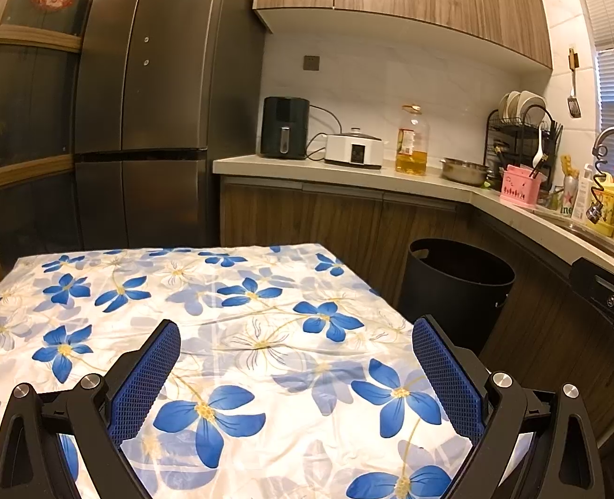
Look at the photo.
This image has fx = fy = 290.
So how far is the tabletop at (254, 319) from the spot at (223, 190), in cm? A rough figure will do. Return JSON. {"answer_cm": 79}
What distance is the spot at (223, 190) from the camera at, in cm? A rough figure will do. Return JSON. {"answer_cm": 106}
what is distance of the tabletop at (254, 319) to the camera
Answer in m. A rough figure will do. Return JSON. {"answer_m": 0.38}
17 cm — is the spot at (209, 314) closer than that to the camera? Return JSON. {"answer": false}
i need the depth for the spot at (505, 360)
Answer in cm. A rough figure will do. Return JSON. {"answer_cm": 60}
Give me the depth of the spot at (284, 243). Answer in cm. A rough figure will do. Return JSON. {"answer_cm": 110}
